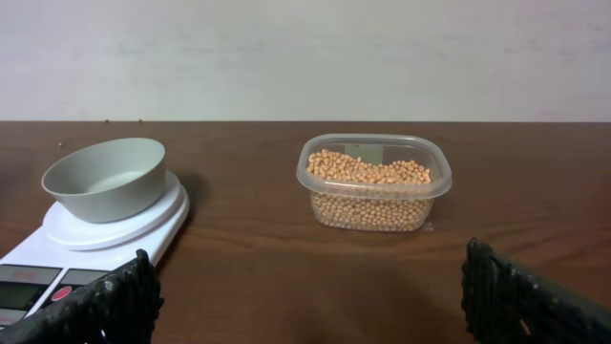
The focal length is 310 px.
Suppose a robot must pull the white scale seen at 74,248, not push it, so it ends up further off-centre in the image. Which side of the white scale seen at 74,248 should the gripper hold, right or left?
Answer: left
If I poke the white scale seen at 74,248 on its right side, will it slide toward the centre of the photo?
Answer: no
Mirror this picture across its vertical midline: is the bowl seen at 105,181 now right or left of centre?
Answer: right
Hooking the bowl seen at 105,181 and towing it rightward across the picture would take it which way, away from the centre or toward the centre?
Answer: toward the centre
